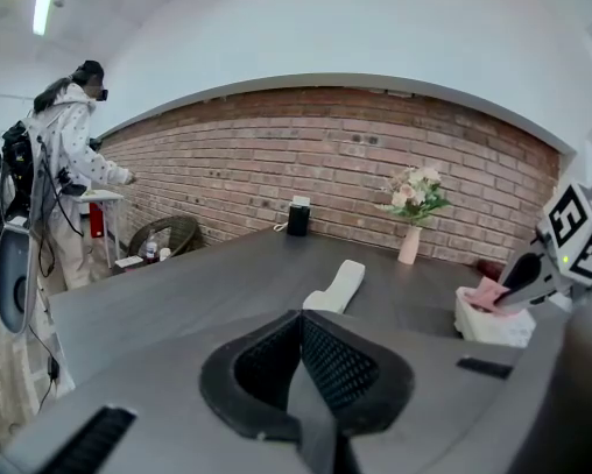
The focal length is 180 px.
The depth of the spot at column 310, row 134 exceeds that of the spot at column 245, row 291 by 42 cm.
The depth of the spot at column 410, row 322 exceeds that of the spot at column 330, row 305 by 4 cm.
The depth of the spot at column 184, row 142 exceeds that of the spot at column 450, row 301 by 65 cm.
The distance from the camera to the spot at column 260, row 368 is 7 cm.
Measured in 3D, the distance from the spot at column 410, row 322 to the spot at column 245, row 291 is 29 cm.
